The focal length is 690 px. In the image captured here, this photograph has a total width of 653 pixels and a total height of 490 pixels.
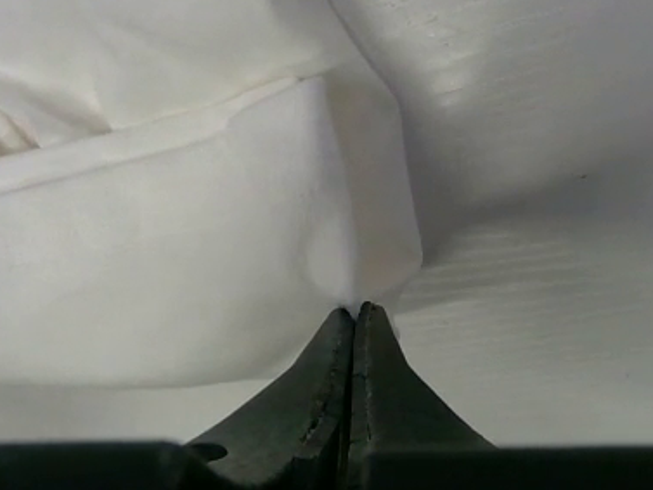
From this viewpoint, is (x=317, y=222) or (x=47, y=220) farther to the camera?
(x=47, y=220)

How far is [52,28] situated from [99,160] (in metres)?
0.034

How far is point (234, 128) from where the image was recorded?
163 millimetres

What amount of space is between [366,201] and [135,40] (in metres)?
0.065

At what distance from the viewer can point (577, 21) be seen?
0.413 feet

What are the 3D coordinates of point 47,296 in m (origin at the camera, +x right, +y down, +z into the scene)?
(-0.086, 0.016, 0.218)

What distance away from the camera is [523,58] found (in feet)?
0.440

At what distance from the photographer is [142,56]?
0.163m

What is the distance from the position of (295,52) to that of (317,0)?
1.2 cm

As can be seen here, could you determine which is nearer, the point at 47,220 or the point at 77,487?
the point at 77,487

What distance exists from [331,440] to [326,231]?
88 millimetres

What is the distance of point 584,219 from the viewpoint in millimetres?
149

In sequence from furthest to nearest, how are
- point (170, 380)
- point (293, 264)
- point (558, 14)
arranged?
1. point (170, 380)
2. point (293, 264)
3. point (558, 14)

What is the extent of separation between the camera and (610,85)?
130mm

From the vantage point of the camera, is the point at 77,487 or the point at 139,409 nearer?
the point at 77,487

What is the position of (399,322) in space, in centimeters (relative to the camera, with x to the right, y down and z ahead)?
(2.0, 2.1, 18.9)

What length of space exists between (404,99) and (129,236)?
8.9 cm

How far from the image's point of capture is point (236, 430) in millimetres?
84

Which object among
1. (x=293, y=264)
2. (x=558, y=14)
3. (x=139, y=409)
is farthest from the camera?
(x=139, y=409)

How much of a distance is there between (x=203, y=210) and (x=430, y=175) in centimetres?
6.0

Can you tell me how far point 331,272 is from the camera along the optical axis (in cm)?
16.9

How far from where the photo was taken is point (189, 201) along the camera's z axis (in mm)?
180

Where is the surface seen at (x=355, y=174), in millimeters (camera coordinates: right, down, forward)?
(7, -16, 157)
